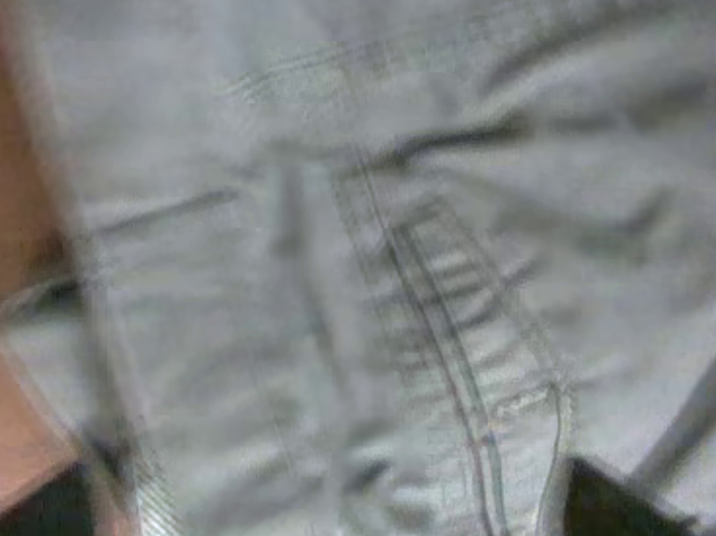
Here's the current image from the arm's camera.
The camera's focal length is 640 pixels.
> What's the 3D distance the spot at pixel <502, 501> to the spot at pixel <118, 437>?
15.0 cm
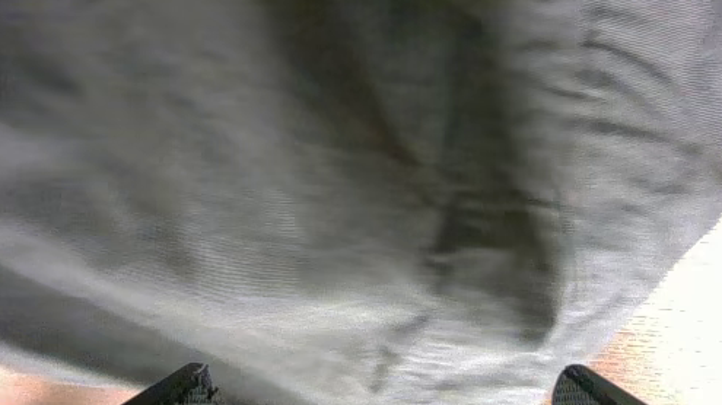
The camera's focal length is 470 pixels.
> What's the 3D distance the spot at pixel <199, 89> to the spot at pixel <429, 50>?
6.8 cm
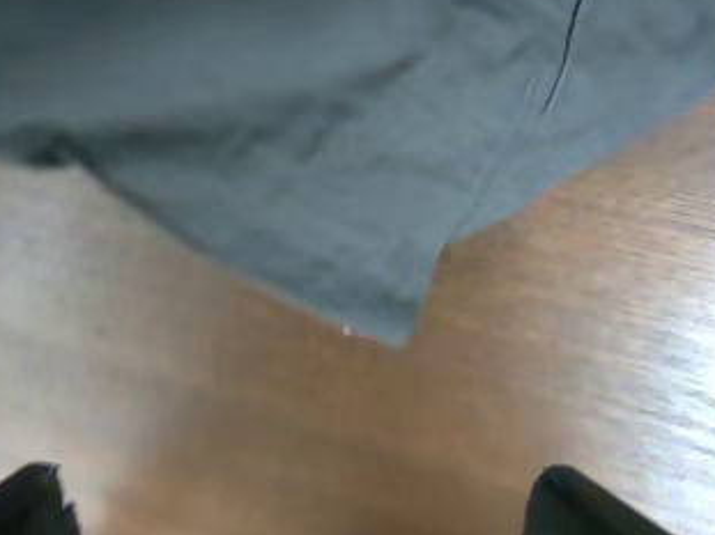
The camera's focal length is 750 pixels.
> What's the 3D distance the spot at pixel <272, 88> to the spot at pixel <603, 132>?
9.0 cm
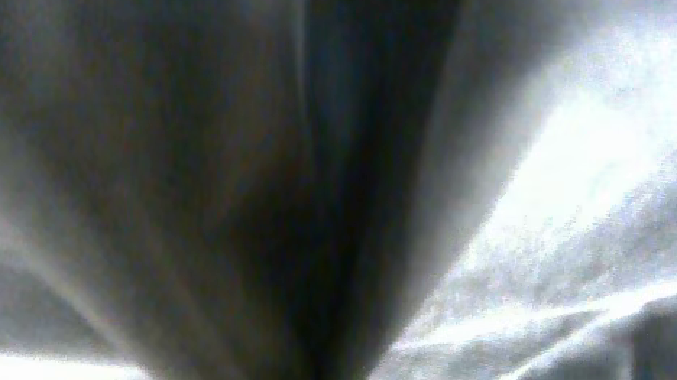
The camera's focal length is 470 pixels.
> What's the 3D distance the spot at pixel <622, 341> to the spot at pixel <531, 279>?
3.7 cm
